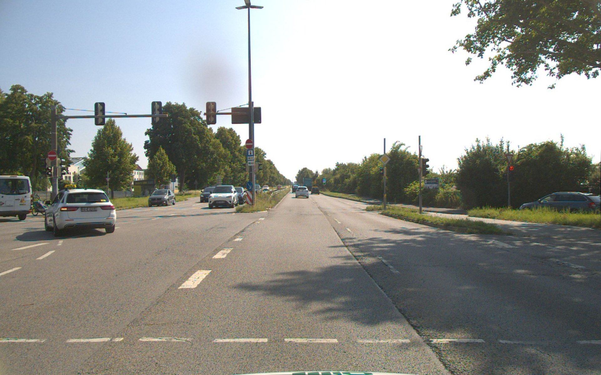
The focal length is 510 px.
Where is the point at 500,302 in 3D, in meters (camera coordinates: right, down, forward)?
(2.54, 1.47, 6.58)

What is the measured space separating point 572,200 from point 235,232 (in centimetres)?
1880

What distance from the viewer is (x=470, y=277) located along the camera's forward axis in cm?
836

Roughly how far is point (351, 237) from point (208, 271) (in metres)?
6.54

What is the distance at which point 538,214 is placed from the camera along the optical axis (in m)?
21.8

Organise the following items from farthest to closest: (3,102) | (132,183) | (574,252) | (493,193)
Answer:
(132,183) > (3,102) > (493,193) > (574,252)

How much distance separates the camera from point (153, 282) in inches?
315

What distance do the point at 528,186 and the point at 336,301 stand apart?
34668mm

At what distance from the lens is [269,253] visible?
11.1 metres

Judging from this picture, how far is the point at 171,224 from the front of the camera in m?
20.8

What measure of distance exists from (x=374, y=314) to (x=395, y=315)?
247 millimetres

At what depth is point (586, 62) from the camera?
19906 millimetres

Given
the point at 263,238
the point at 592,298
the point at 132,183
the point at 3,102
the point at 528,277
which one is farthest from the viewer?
the point at 132,183

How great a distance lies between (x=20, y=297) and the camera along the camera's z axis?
22.6 feet

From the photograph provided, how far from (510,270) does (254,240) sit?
22.7 feet

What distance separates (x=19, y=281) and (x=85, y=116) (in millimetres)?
25406

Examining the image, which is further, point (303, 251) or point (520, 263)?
point (303, 251)

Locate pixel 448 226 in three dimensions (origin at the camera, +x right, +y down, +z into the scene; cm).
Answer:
(496, 139, 1751)

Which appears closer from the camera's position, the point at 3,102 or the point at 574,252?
the point at 574,252

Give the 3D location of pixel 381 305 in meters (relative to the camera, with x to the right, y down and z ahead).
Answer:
(0.97, 1.46, 6.40)

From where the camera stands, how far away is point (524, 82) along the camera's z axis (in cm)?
2407

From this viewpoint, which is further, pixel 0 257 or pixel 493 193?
pixel 493 193

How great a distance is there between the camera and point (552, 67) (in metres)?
22.9
